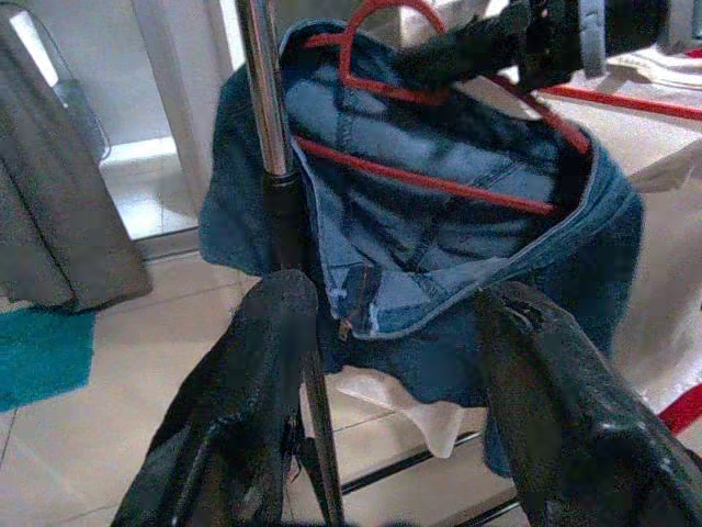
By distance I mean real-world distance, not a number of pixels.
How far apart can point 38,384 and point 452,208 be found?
1068 millimetres

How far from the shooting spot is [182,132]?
1.125m

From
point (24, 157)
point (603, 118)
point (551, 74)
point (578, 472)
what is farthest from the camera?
point (24, 157)

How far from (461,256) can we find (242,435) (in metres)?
0.301

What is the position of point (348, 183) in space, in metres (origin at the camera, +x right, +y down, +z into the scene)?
(-0.005, -0.062, 0.350)

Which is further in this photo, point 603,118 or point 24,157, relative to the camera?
point 24,157

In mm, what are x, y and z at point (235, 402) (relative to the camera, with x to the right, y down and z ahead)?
(-16, 19, 62)

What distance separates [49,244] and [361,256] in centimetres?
94.0

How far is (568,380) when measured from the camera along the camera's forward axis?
65 mm

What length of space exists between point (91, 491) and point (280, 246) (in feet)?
2.657

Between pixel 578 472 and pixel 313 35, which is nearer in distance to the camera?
pixel 578 472

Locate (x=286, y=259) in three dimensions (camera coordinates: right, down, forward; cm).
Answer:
(-5.2, -0.3, 34.7)

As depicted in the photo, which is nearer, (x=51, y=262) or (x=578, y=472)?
(x=578, y=472)

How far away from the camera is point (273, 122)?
0.279 m

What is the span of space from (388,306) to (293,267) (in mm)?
81

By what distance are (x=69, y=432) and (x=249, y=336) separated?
1.077 metres

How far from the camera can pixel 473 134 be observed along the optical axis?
1.042 feet

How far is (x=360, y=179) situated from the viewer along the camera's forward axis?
34.4 cm

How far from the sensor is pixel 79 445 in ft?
2.961

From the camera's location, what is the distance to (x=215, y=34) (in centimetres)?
96.8

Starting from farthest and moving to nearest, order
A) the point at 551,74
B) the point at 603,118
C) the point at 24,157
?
1. the point at 24,157
2. the point at 603,118
3. the point at 551,74

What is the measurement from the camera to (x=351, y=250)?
1.183ft

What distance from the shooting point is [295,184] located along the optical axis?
30.6cm
